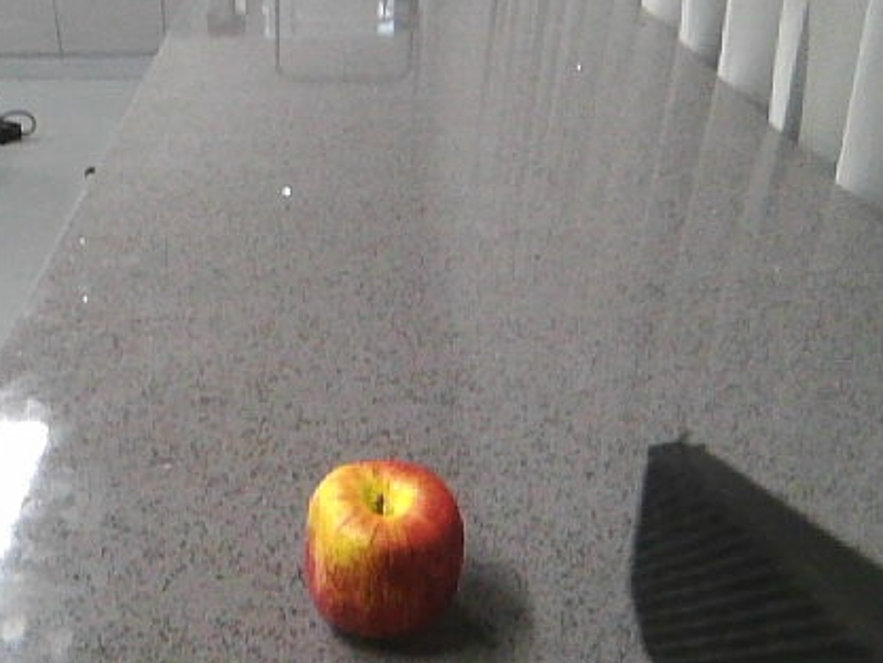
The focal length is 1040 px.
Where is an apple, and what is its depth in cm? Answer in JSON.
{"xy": [384, 520], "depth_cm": 44.3}
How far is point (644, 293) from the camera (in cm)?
74.5
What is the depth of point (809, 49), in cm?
100.3
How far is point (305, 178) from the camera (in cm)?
95.2
